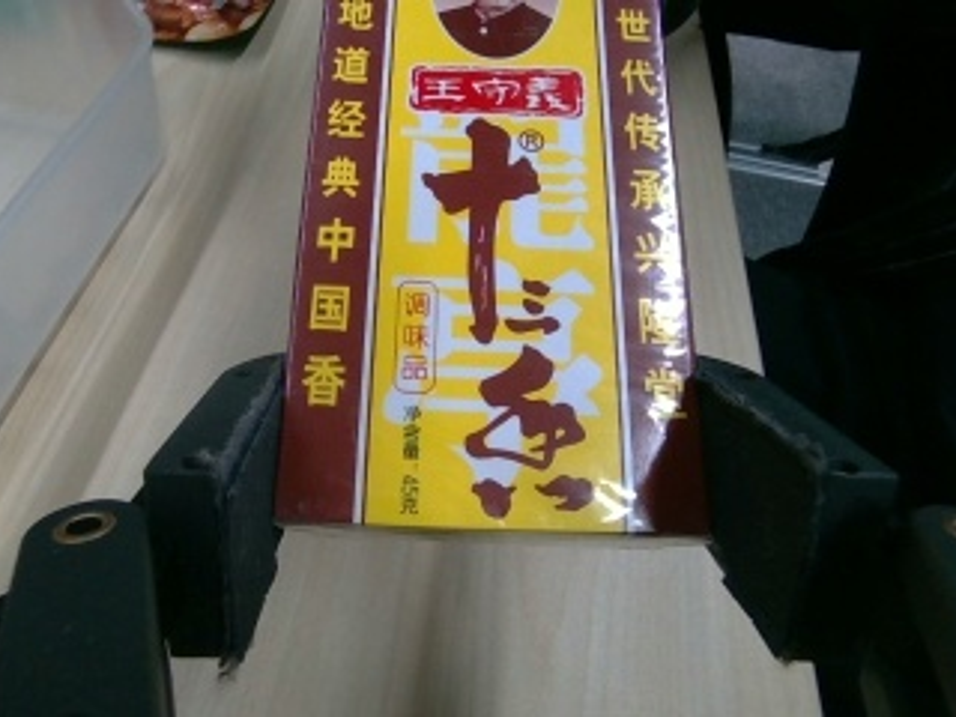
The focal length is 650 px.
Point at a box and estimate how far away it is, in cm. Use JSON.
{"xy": [491, 401], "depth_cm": 8.9}
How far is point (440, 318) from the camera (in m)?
0.092
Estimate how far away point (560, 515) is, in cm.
8.4
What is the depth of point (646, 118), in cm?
10.2
